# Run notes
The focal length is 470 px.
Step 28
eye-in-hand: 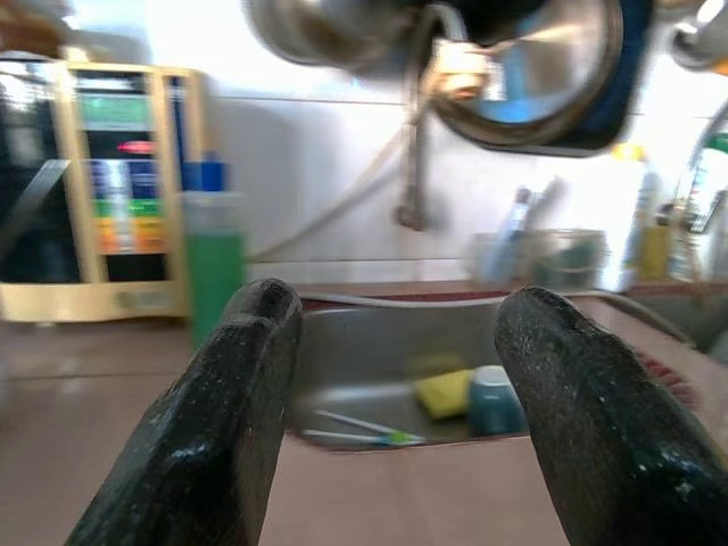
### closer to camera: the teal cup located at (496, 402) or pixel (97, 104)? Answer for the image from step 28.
Pixel (97, 104), it seems.

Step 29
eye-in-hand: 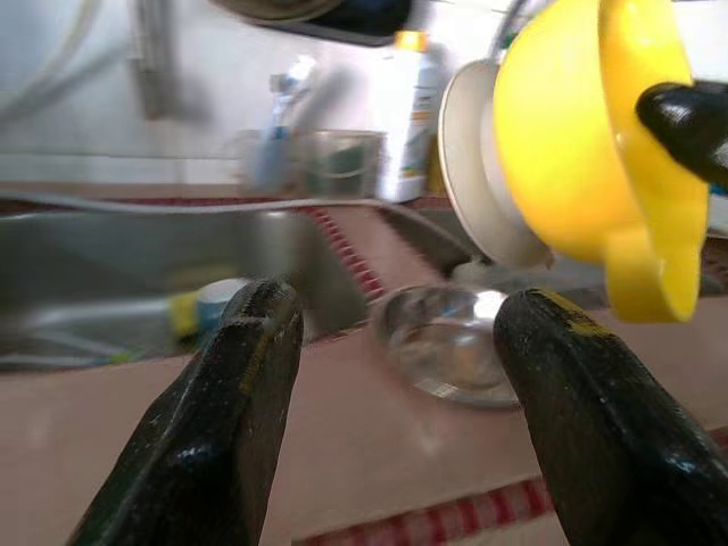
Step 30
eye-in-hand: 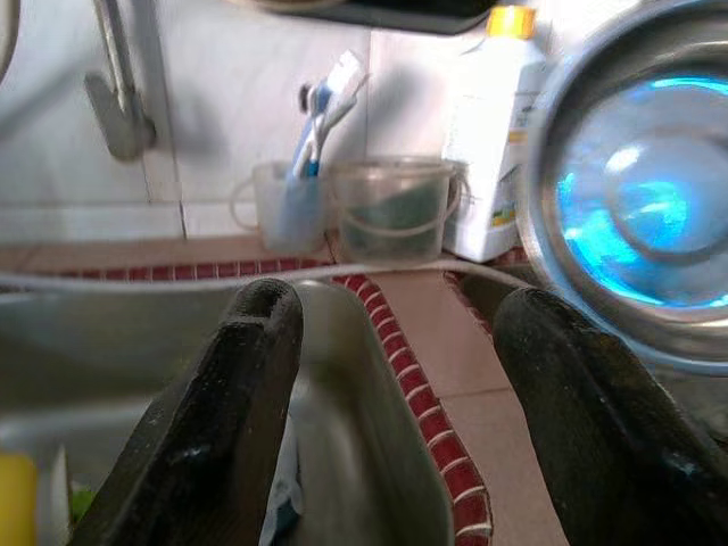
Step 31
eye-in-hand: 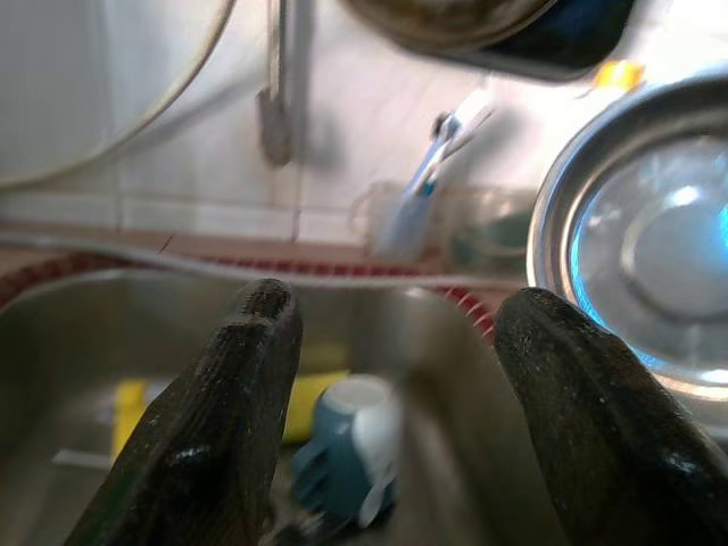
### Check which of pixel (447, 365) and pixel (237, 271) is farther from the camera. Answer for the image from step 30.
Looks like pixel (237, 271).

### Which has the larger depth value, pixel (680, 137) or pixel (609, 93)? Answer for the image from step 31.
Pixel (609, 93), by depth.

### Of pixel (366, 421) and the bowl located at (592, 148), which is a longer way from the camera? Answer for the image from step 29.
It's pixel (366, 421).

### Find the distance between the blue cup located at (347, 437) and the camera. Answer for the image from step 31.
Maybe 35.9 cm.

